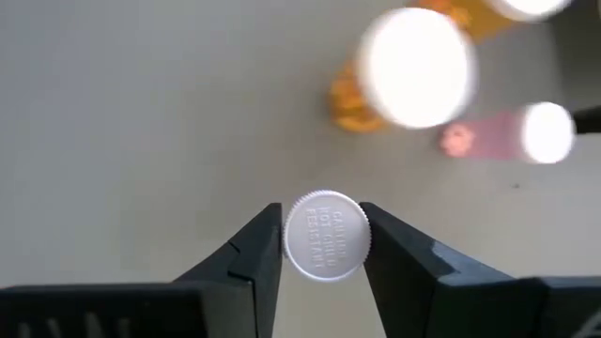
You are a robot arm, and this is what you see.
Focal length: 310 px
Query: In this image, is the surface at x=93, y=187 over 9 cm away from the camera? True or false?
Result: true
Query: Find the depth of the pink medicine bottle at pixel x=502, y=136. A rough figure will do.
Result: 14 cm
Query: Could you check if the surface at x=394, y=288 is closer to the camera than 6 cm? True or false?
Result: false
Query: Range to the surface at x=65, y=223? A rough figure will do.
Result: 15 cm
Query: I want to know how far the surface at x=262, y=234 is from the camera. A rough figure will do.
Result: 8 cm
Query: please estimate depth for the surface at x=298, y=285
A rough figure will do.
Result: 17 cm
